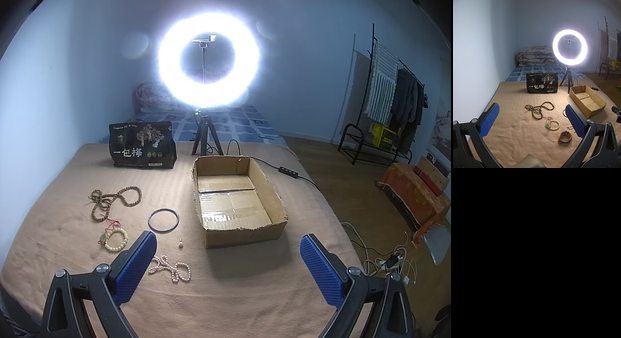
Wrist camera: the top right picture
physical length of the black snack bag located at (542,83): 23.8 cm
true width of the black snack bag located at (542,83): 15.3 cm
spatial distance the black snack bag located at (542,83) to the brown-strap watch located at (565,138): 41.0 cm
